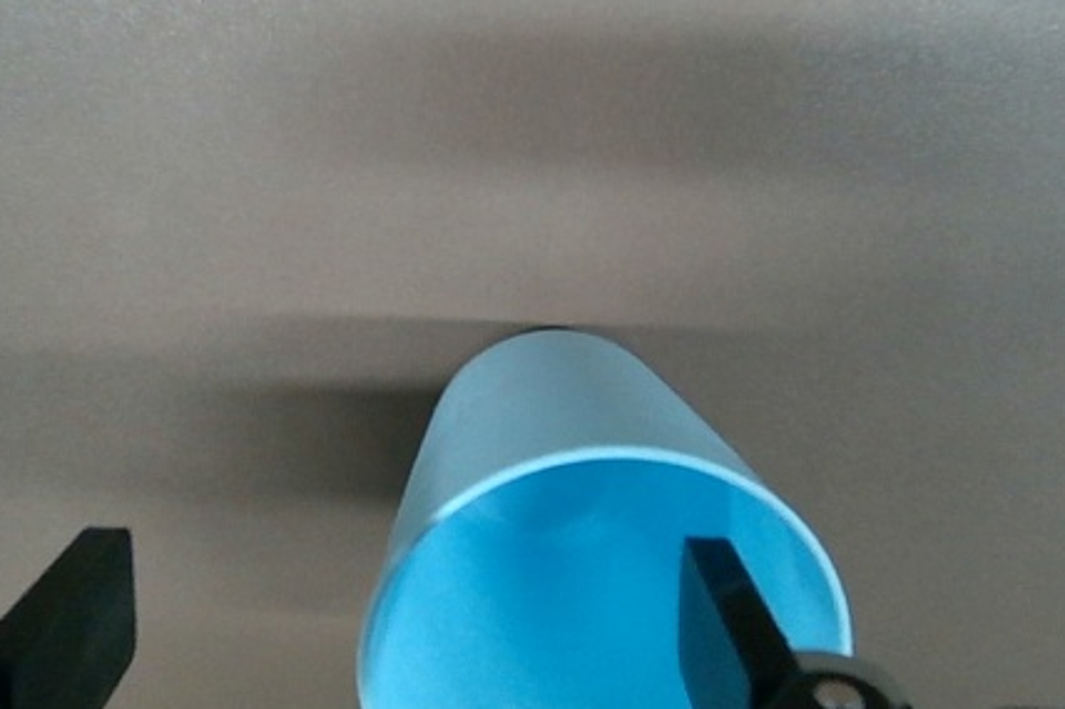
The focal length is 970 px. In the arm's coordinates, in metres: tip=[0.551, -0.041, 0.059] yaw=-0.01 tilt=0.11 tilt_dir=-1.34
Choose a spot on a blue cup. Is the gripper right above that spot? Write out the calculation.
Blue cup: pixel (523, 690)
Going straight down, the gripper lands at: (407, 591)
Offset right in the picture ≈ 0.021 m
Offset up in the picture ≈ -0.032 m
Picture right, in the arm's axes = (cos(yaw), sin(yaw)) = (cos(-0.01), sin(-0.01)) = (1.000, -0.010)
Picture up, in the arm's axes = (-sin(yaw), cos(yaw)) = (0.010, 1.000)
Move = offset right × picture right + offset up × picture up = 0.021 × (1.000, -0.010) + (-0.032) × (0.010, 1.000) = (0.021, -0.032) m
Target = tip + move = (0.551, -0.041) + (0.021, -0.032) = (0.572, -0.073) m
Distance to move = √(0.021² + (-0.032)²) = 0.038 m
Lined up (within 0.02 m)? 0.038 ≥ 0.02, so no
